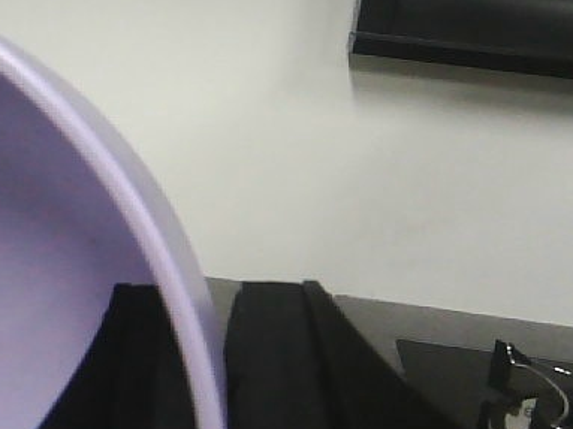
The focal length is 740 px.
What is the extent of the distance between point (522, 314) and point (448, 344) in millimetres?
153

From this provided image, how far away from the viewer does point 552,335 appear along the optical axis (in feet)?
3.097

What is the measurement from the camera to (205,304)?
0.304 feet

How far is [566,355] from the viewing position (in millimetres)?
902

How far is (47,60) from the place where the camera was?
2.777 ft

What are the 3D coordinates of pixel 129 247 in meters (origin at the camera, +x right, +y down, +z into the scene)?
(-0.029, 0.006, 0.135)

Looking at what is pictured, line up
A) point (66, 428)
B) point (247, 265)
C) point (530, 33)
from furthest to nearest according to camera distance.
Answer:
point (247, 265), point (530, 33), point (66, 428)

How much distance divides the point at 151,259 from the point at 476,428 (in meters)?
0.674

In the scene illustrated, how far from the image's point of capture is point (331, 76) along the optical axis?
2.877 ft

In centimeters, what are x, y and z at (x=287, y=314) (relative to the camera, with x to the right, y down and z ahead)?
(0.0, 1.4, 10.9)

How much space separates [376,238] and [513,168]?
0.597ft

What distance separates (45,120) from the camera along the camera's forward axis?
12.4 centimetres

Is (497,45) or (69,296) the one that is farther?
(497,45)

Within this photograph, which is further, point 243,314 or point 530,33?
point 530,33

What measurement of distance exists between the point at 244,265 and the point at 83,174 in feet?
2.683

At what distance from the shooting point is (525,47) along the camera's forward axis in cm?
81.0

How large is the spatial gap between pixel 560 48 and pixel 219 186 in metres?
0.412

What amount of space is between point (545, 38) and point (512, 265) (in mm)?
287

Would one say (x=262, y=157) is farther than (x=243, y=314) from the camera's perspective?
Yes

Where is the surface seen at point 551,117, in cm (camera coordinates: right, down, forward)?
(30.8, -11.6, 89.9)

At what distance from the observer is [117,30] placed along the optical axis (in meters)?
0.852

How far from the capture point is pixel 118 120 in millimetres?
879

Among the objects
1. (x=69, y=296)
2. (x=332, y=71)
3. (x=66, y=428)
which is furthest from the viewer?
(x=332, y=71)
